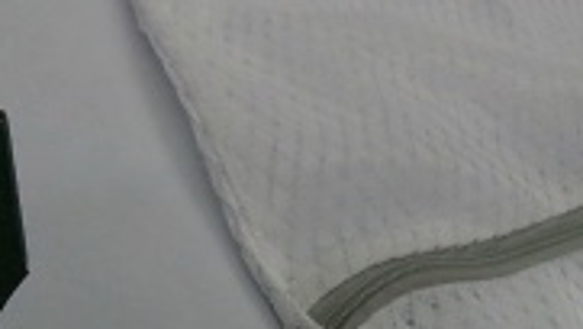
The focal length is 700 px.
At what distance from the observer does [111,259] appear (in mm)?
181

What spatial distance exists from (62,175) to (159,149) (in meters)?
0.029

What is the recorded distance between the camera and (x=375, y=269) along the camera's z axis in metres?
0.192

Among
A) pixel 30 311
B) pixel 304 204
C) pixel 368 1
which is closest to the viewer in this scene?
pixel 30 311

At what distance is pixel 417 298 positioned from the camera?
189 mm

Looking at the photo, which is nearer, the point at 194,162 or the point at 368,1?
the point at 194,162

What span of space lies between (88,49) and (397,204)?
11.3cm

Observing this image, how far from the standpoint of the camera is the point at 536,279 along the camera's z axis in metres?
0.201

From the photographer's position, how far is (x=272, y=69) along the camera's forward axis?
239mm

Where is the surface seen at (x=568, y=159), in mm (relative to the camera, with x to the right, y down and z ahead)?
(94, -2, 236)

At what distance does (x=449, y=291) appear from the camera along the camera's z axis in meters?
0.192

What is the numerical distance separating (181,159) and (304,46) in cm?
7.0

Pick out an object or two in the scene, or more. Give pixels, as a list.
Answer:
- mesh bag (449, 43)

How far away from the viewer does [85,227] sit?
0.186 m

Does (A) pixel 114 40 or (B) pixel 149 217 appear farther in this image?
(A) pixel 114 40

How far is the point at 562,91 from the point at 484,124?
42 millimetres

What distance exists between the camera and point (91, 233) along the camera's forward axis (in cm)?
18.5

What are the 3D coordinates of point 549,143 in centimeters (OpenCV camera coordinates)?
(8.9, -0.7, 24.0)
